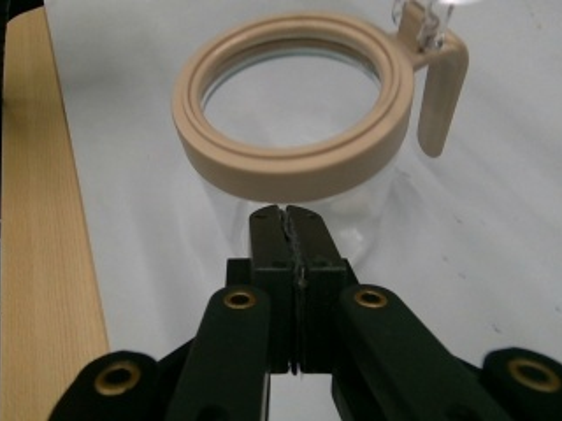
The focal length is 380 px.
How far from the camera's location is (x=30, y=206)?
0.23m

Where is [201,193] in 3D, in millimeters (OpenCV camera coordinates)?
(-47, -10, 222)

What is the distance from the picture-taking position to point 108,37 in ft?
1.04

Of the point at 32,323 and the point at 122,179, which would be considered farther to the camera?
the point at 122,179

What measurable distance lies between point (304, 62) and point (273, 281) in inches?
4.19

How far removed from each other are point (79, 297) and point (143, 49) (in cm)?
20.8

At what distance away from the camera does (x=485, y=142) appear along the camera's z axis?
0.22 metres

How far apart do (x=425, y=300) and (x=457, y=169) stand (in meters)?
0.08

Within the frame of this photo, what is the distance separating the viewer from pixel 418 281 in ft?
0.60

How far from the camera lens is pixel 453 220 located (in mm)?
199

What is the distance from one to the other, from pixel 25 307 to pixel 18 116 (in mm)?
162

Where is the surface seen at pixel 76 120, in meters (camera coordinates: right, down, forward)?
(-0.149, -0.066, 0.265)

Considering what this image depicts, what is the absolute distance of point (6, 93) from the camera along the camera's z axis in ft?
0.96

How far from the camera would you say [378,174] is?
0.12m

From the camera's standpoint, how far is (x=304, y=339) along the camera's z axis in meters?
0.07

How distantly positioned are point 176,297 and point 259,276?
0.422 feet

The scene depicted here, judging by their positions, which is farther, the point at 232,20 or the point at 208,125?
the point at 232,20

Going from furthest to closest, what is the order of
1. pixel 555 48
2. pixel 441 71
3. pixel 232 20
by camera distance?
pixel 232 20 > pixel 555 48 > pixel 441 71

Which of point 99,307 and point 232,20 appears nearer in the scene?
point 99,307

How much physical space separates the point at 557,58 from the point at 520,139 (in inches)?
2.97

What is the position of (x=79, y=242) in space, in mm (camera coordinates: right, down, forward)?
(-116, 19, 211)

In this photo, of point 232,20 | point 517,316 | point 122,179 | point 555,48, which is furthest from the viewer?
point 232,20

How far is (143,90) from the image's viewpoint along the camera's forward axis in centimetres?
27.6
